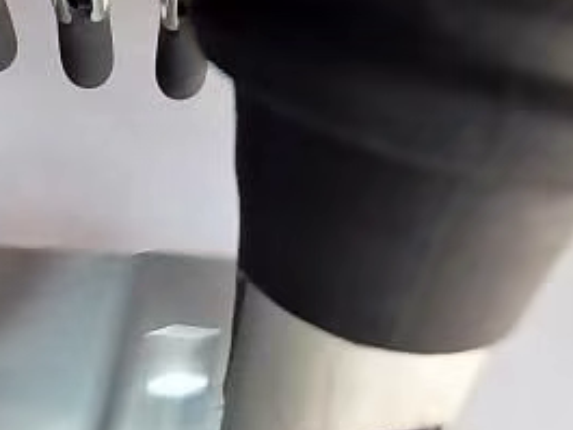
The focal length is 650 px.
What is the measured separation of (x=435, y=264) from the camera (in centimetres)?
6.3

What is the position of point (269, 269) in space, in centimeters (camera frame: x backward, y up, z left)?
(-7.0, -0.6, 0.2)

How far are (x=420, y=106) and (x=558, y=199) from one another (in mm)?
16

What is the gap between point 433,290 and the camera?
6.5 cm

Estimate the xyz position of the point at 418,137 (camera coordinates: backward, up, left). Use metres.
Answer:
(-0.053, 0.006, -0.010)

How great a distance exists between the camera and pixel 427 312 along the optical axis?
0.220 feet

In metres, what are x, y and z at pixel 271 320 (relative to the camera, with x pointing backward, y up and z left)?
(-0.074, -0.012, 0.002)

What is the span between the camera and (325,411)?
7.8 centimetres

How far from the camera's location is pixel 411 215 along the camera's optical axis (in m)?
0.059

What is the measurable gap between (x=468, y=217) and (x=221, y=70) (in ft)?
0.080

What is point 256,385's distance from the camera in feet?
0.266

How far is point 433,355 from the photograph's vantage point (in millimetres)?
72

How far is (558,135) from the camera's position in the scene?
0.176 ft

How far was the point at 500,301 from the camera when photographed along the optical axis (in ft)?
0.225
